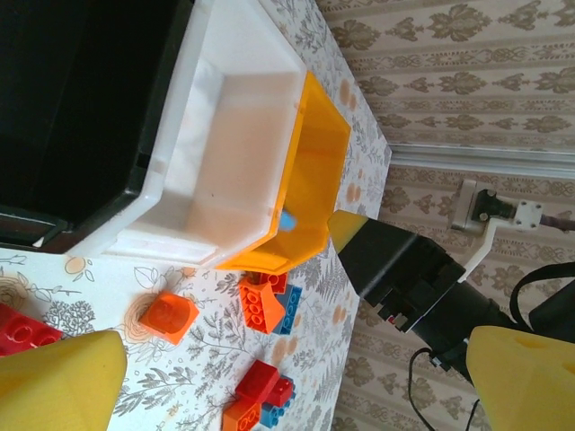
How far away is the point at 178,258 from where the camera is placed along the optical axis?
0.256 meters

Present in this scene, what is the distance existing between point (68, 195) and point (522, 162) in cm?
83.7

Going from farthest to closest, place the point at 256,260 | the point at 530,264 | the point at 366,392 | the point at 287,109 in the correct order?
the point at 366,392 → the point at 530,264 → the point at 256,260 → the point at 287,109

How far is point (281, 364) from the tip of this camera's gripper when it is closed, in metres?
0.452

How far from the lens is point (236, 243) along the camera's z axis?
27.6cm

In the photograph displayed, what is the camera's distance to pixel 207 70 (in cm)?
29.3

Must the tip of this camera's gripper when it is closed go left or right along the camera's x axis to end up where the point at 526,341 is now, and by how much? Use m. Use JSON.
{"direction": "right", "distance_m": 0.053}

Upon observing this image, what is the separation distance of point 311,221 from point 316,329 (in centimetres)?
29.1

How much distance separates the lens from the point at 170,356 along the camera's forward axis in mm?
311

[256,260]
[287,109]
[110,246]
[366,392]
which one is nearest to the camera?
[110,246]

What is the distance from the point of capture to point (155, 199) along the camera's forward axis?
0.178 metres

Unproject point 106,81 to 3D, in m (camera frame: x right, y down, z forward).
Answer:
(-0.099, -0.073, 0.187)

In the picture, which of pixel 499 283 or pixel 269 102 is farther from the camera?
pixel 499 283

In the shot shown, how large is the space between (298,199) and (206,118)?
0.464 ft

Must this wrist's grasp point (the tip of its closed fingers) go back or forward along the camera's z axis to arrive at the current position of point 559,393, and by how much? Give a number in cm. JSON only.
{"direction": "back", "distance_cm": 3.0}

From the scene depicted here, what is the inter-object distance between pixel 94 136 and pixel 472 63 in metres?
0.517

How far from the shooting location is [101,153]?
17.7cm

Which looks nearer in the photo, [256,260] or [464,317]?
[464,317]

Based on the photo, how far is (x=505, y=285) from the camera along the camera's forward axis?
0.723m

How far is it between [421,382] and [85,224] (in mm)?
782

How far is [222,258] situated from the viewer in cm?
28.1

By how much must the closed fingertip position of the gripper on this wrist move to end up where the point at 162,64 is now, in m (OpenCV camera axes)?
(-0.065, -0.109, 0.077)

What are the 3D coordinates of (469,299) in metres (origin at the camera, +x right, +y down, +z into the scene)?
(0.125, 0.058, 0.243)

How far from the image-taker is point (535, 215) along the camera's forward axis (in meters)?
0.234

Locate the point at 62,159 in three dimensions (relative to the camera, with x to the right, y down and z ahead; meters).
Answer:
(-0.126, -0.031, 0.191)

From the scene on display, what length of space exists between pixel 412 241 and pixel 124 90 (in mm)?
199

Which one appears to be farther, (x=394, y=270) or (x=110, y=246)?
(x=394, y=270)
